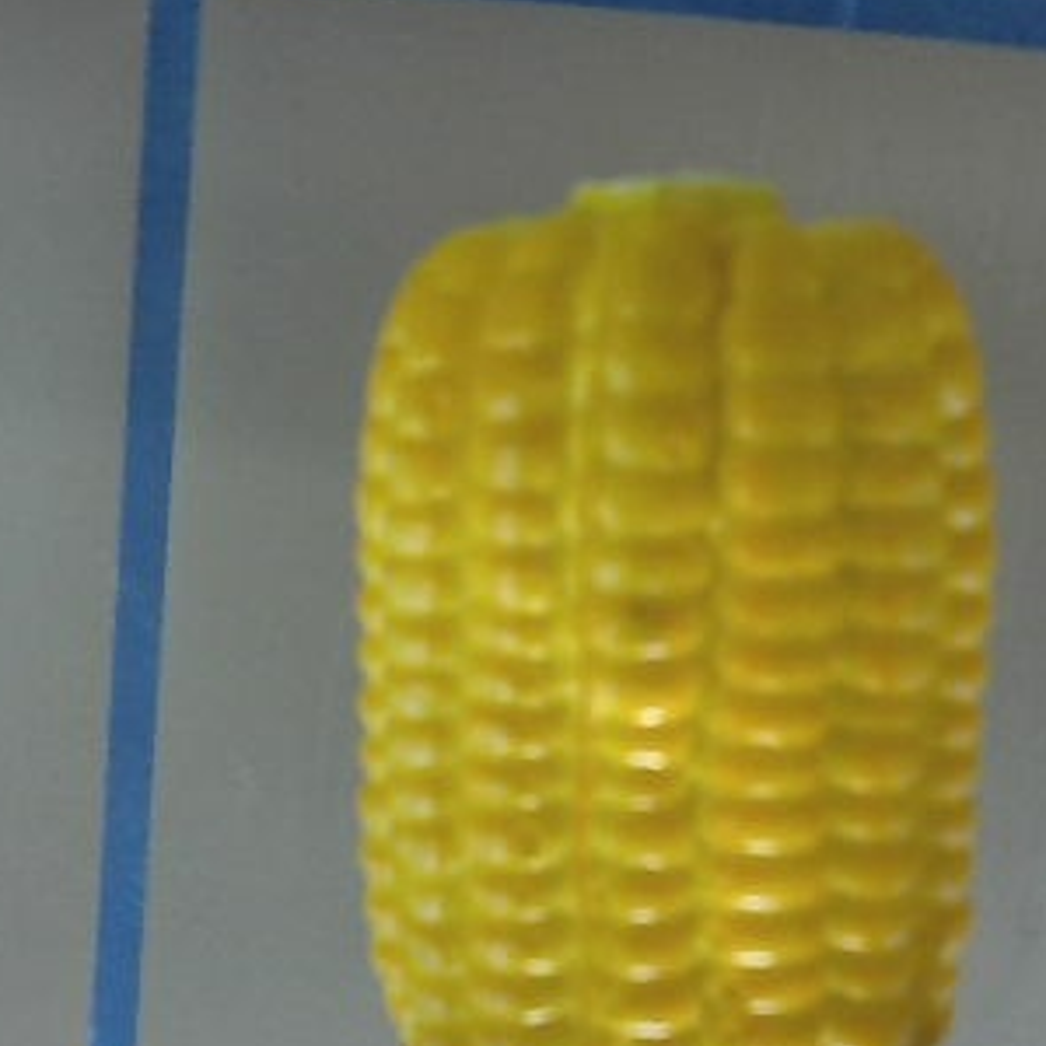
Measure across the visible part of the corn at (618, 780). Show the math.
True size ≈ 4.5 cm
Edge pixels: (365, 780), (974, 780)
Apparent size = 974 - 365 = 609 px
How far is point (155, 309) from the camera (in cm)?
29.9
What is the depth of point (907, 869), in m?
0.115
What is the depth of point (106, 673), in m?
0.314
